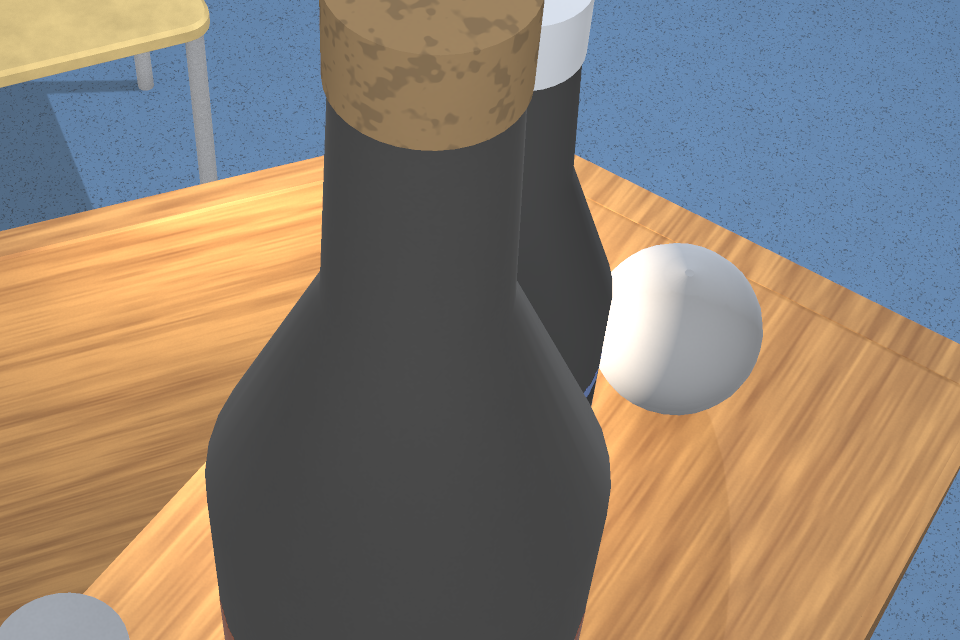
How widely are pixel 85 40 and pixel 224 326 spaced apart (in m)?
1.731

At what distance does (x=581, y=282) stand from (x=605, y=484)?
8.6 cm

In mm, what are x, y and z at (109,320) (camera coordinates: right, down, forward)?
(-142, 0, 614)

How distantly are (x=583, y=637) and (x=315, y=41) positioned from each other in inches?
101.78

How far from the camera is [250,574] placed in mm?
283

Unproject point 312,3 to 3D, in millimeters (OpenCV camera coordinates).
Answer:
(-318, -601, 3043)

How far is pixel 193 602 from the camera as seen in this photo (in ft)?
1.599

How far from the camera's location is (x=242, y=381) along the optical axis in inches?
11.60

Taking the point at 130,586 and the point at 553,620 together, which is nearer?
the point at 553,620

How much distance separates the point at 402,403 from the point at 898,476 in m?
0.319

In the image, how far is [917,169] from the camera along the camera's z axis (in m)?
2.860

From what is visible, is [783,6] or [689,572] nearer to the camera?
[689,572]

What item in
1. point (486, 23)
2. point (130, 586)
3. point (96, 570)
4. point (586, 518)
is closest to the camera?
point (486, 23)

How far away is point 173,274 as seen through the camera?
23.95 inches

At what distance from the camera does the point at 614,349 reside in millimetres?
513

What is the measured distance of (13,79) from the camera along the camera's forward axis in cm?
222.9

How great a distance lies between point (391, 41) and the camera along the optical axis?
0.203m

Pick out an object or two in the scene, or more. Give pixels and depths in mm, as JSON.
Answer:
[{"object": "ball", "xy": [680, 329], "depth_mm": 501}]
